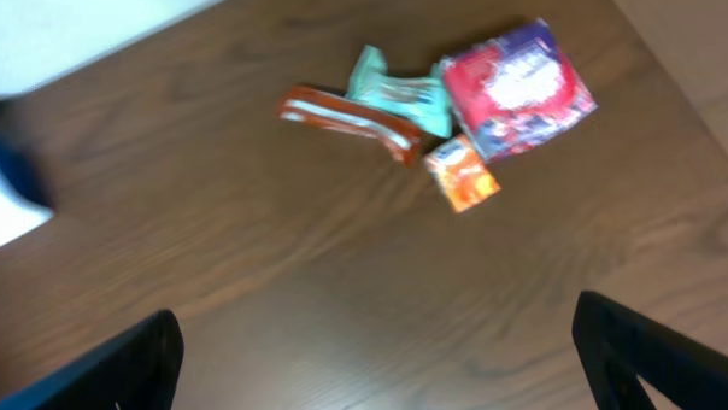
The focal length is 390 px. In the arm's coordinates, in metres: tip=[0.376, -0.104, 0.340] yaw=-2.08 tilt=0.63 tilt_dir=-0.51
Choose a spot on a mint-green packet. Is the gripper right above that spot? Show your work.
Mint-green packet: at (410, 97)
Spot straight below the gripper: (365, 286)
Error right in the image ~ 0.049 m
Error up in the image ~ 0.208 m
Image right, in the arm's axes = (cos(yaw), sin(yaw)) = (cos(-2.08), sin(-2.08)) = (-0.487, -0.873)
Image up, in the arm's axes = (-sin(yaw), cos(yaw)) = (0.873, -0.487)
Move = error right * image right + error up * image up = 0.049 * (-0.487, -0.873) + 0.208 * (0.873, -0.487) = (0.158, -0.144) m
Target = tip + move = (0.376, -0.104) + (0.158, -0.144) = (0.534, -0.248) m
Length of the move = sqrt(0.158**2 + (-0.144)**2) = 0.214 m
Lined up (within 0.02 m)? 0.214 >= 0.02, so no
